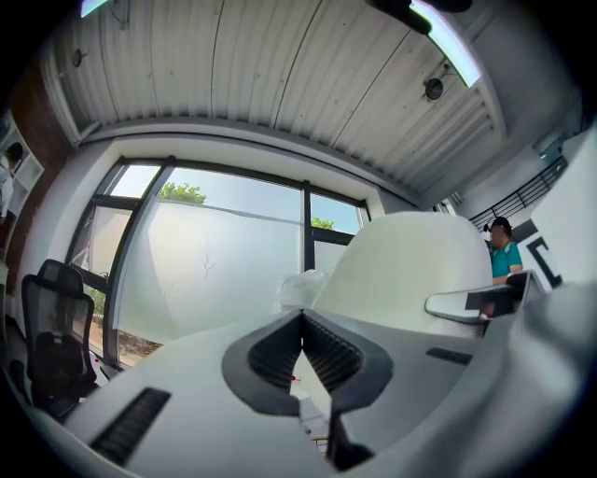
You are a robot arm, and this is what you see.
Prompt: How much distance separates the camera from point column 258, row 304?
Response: Roughly 1.02 meters

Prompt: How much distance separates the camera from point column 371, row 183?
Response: Roughly 1.69 meters

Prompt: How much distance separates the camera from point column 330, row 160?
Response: Roughly 1.45 meters

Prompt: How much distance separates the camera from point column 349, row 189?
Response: Roughly 1.74 meters

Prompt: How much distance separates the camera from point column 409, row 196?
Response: Roughly 1.89 meters

